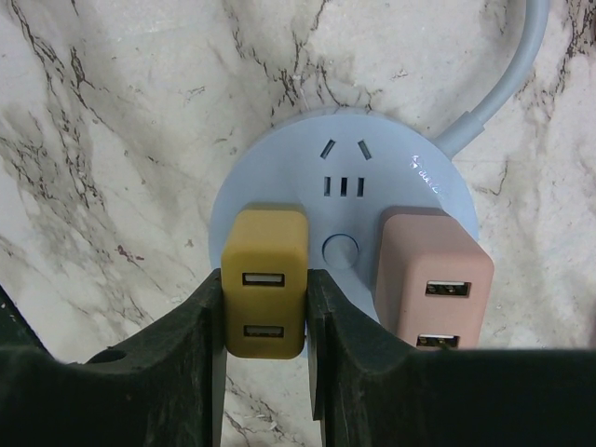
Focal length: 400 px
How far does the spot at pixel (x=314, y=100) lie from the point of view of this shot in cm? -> The camera is 17.1 centimeters from the spot at pixel (x=314, y=100).
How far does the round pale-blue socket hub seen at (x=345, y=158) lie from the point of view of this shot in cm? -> The camera is 14.9 centimeters from the round pale-blue socket hub seen at (x=345, y=158).
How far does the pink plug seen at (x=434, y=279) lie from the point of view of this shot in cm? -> The camera is 11.5 centimeters from the pink plug seen at (x=434, y=279).
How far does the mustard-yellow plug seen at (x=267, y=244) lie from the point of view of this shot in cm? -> The camera is 12.0 centimeters from the mustard-yellow plug seen at (x=267, y=244).
